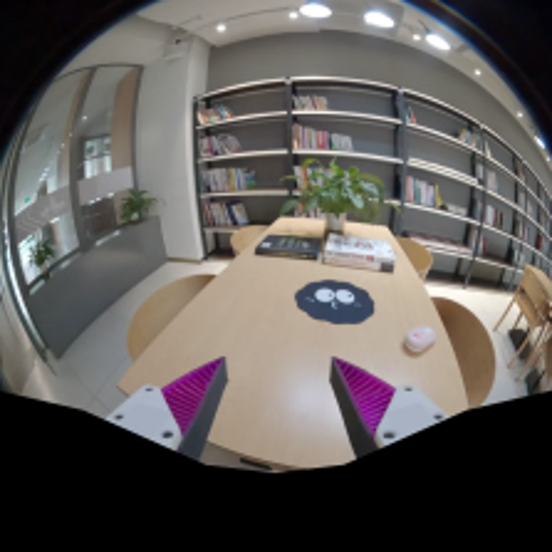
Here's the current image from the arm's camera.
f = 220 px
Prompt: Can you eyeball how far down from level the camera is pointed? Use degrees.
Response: Approximately 29 degrees.

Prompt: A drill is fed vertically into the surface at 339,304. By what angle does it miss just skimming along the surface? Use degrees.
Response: Approximately 88 degrees.

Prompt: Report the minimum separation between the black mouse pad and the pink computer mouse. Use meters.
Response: Approximately 0.12 m.

